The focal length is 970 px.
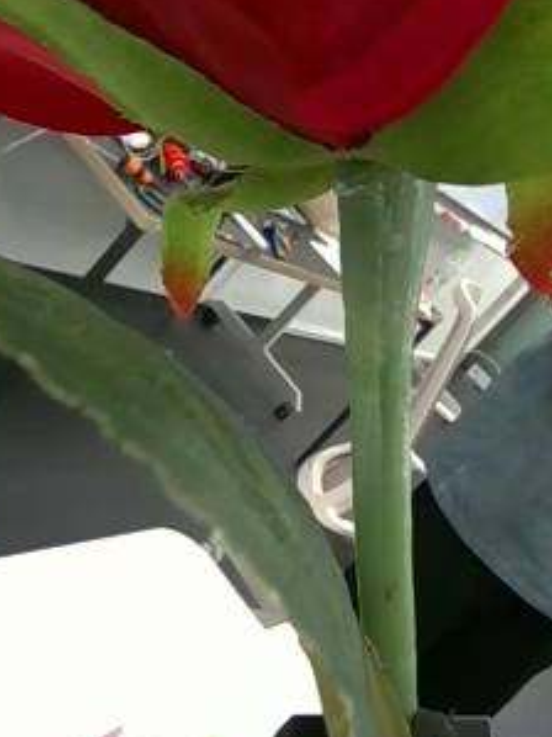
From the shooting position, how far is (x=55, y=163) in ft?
8.783

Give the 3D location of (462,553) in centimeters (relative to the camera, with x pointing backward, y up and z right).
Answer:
(-136.2, -25.6, 26.1)

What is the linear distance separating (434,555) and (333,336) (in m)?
3.101

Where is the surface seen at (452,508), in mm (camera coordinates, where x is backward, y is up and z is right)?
(-1349, -193, 245)

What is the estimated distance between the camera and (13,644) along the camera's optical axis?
0.736 m

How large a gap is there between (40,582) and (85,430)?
1782mm

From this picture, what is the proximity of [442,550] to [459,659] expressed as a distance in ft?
0.568

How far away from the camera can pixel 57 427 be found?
8.173 feet

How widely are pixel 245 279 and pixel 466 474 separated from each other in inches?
99.18

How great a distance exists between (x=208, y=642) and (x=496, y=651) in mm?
657

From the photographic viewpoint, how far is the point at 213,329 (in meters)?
3.716

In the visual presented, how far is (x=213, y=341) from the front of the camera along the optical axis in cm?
362.3

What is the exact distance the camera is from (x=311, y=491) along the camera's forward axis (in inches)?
79.38

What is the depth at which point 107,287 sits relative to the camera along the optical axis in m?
3.321

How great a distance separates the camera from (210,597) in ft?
3.121

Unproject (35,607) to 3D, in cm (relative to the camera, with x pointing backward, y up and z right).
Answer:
(-78.0, -17.8, -17.9)

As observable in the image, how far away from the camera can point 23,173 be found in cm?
263.5
